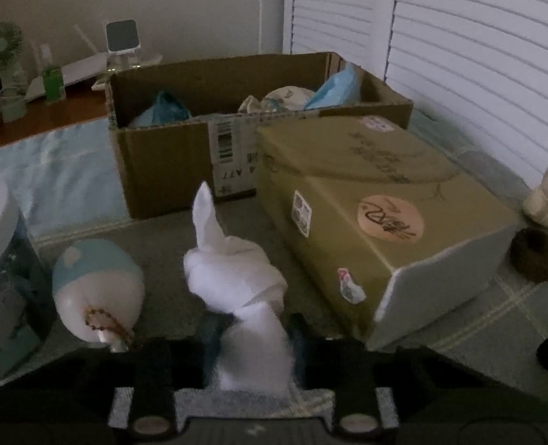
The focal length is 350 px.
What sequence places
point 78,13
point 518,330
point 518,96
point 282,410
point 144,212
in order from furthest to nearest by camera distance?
point 78,13, point 518,96, point 144,212, point 518,330, point 282,410

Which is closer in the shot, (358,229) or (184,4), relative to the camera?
(358,229)

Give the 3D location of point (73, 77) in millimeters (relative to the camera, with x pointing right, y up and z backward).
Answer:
(-430, 320, -630)

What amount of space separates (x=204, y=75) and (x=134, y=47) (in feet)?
1.306

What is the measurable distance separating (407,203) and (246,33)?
874 mm

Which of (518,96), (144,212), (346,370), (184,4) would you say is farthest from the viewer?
(184,4)

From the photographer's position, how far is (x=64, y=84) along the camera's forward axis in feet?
1.918

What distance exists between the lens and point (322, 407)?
134 mm

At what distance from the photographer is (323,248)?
163mm

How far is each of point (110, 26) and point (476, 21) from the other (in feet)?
2.056

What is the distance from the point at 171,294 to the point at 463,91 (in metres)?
0.396

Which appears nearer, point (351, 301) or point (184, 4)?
point (351, 301)

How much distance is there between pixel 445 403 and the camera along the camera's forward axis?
0.061 m

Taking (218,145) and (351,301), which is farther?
(218,145)

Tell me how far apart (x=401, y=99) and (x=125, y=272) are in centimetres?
23.7

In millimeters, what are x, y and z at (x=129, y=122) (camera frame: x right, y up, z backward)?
(-131, 93, -295)

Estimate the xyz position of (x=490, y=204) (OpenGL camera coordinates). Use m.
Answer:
(0.111, 0.010, -0.157)

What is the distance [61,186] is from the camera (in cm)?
25.7

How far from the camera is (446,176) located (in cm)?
17.1

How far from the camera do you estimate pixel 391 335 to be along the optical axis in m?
0.152

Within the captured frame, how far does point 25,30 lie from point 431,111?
0.886 meters

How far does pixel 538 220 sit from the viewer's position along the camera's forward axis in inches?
9.11

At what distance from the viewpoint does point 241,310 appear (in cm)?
13.7
